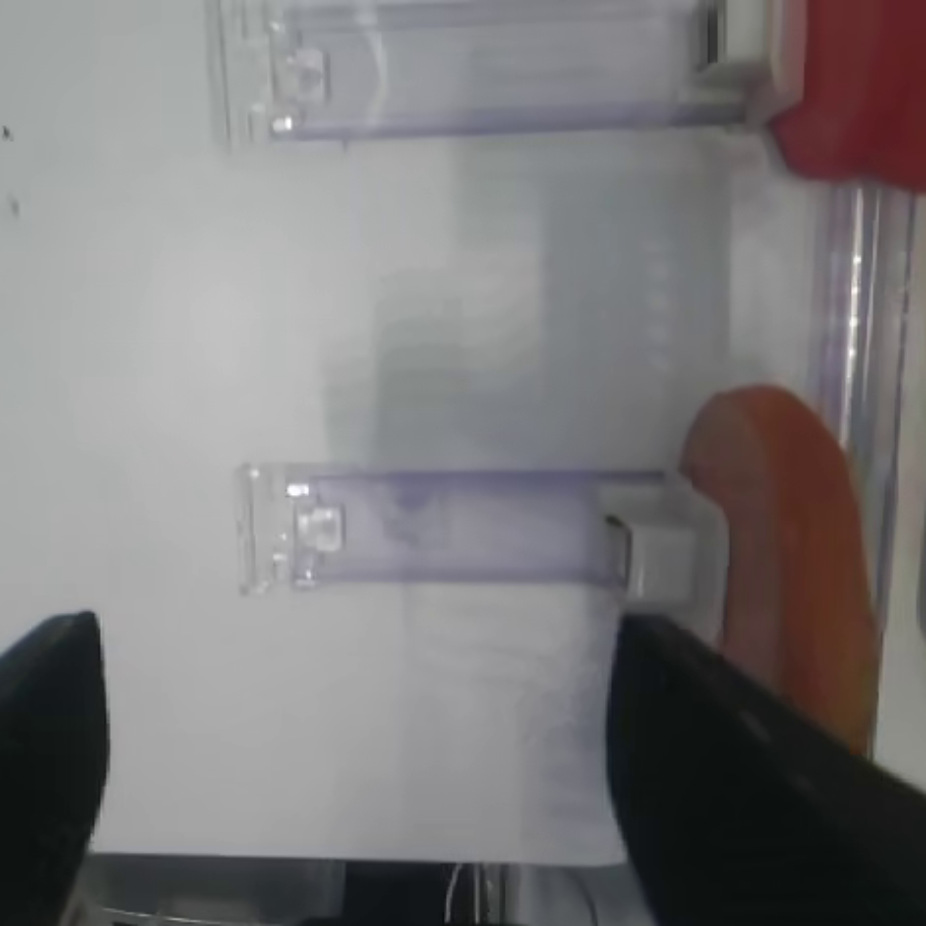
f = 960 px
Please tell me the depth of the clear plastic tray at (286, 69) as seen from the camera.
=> around 10.7 in
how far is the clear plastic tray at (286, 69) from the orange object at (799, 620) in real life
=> around 7.6 in
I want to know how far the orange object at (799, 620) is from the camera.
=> around 7.6 in
